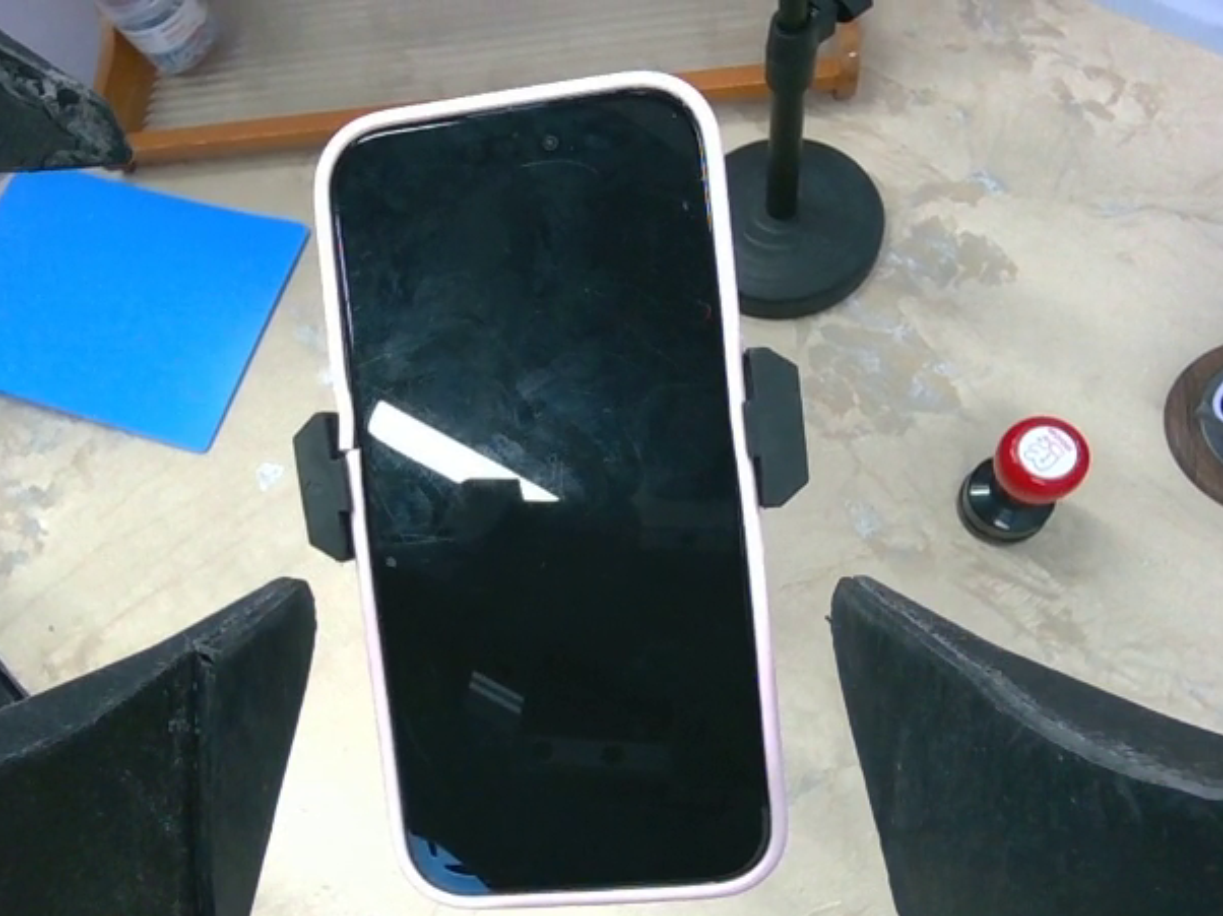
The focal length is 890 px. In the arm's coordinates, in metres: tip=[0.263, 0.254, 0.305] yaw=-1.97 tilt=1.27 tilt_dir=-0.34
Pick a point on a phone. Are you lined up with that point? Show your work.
Phone: pixel (547, 468)
Where the gripper would land if lowered vertically: (584, 608)
Offset right in the image ≈ -0.006 m
Offset up in the image ≈ 0.024 m
Image right, in the arm's axes = (cos(yaw), sin(yaw)) = (cos(-1.97), sin(-1.97)) = (-0.389, -0.921)
Image up, in the arm's axes = (-sin(yaw), cos(yaw)) = (0.921, -0.389)
Move = offset right × image right + offset up × image up = -0.006 × (-0.389, -0.921) + 0.024 × (0.921, -0.389) = (0.024, -0.004) m
Goal = tip + move = (0.263, 0.254) + (0.024, -0.004) = (0.287, 0.250) m
Distance to move = √(0.024² + (-0.004)²) = 0.024 m
Lined up (within 0.02 m)? 0.024 ≥ 0.02, so no
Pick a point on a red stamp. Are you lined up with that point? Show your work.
Red stamp: pixel (1024, 472)
Where the gripper would land if lowered vertically: (584, 608)
Offset right in the image ≈ 0.147 m
Offset up in the image ≈ 0.102 m
Image right, in the arm's axes = (cos(yaw), sin(yaw)) = (cos(-1.97), sin(-1.97)) = (-0.389, -0.921)
Image up, in the arm's axes = (-sin(yaw), cos(yaw)) = (0.921, -0.389)
Move = offset right × image right + offset up × image up = 0.147 × (-0.389, -0.921) + 0.102 × (0.921, -0.389) = (0.037, -0.175) m
Goal = tip + move = (0.263, 0.254) + (0.037, -0.175) = (0.300, 0.079) m
Distance to move = √(0.037² + (-0.175)²) = 0.179 m
Lined up (within 0.02 m)? 0.179 ≥ 0.02, so no
